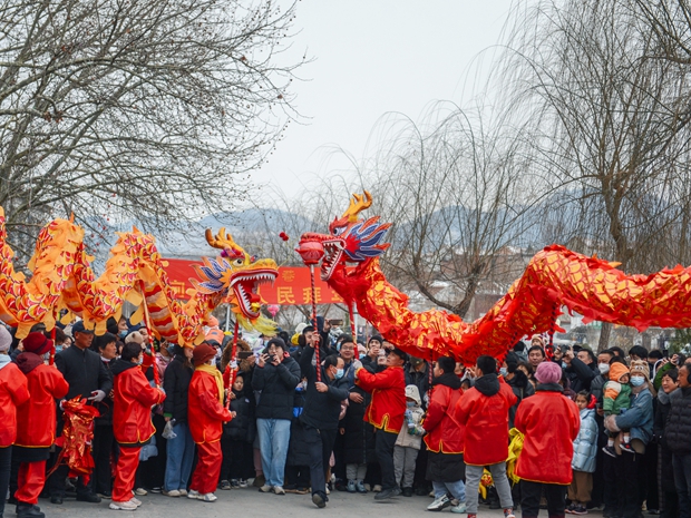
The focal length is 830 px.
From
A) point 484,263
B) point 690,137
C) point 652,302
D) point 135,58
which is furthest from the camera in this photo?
point 484,263

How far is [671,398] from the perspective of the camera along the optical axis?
8.57 meters

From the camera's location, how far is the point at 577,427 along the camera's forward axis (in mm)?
7705

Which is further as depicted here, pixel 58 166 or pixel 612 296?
pixel 58 166

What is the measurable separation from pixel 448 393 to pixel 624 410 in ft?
6.25

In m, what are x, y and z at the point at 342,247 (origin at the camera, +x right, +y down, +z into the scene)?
(-0.03, -0.11, 8.00)

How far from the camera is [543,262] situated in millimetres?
6407

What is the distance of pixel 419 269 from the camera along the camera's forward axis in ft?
57.9

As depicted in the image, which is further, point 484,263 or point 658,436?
point 484,263

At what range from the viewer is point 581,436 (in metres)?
9.47

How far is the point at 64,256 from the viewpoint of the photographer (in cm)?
713

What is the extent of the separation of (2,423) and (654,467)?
6.91 meters

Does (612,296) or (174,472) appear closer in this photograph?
(612,296)

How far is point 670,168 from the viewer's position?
903 centimetres

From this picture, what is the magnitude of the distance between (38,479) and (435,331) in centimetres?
387

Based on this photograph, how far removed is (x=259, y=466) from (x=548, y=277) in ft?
16.9

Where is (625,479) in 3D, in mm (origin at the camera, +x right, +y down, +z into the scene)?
(3085, 2429, 9142)

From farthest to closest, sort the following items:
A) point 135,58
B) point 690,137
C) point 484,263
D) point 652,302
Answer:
point 484,263 > point 135,58 > point 690,137 > point 652,302

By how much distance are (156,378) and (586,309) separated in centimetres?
439

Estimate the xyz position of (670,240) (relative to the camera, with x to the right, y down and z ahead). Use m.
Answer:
(3.79, -0.22, 9.70)

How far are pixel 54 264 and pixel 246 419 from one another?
3691 mm

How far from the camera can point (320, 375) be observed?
9.29m

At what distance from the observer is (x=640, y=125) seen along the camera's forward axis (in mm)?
9575
